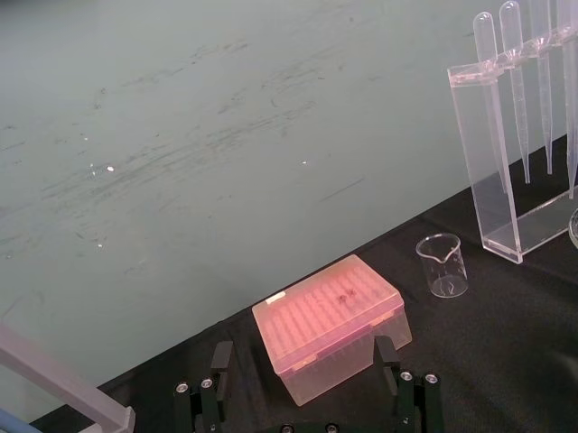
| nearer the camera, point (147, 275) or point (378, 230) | point (147, 275) |
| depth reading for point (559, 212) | 13.6 in |
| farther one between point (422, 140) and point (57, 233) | point (422, 140) |
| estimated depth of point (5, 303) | 23.8 in |
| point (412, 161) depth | 29.7 in |
